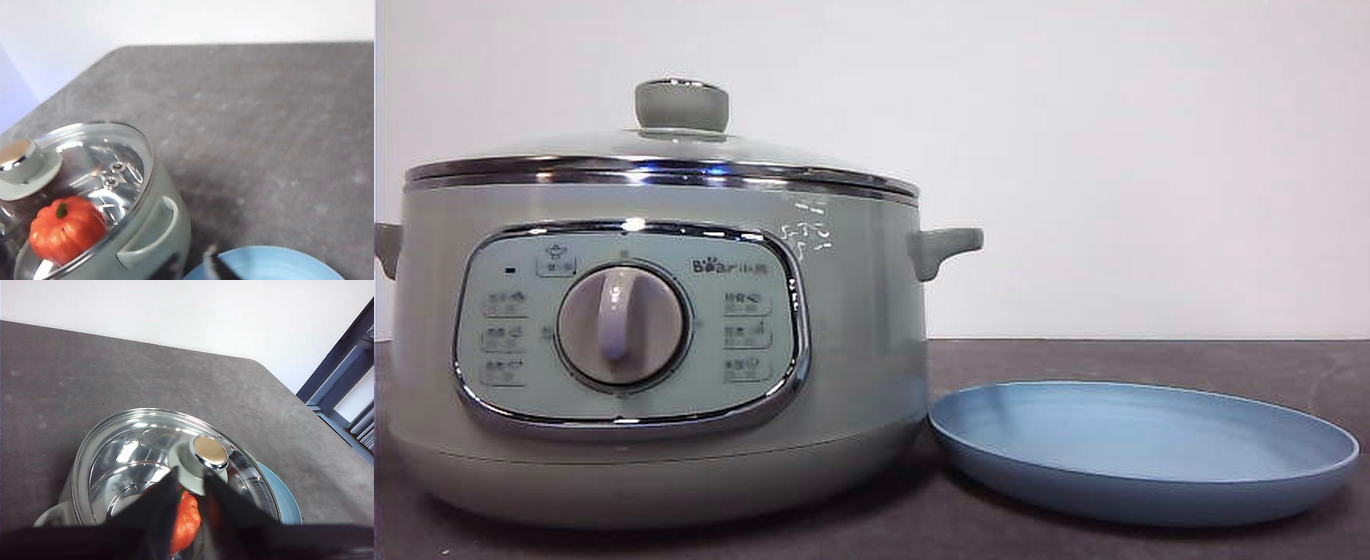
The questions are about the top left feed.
side shift to align with the small orange-red ribbed pumpkin near [67, 227] - left 5.2 inches
forward end effector travel left to the small orange-red ribbed pumpkin near [67, 227] - 9.4 inches
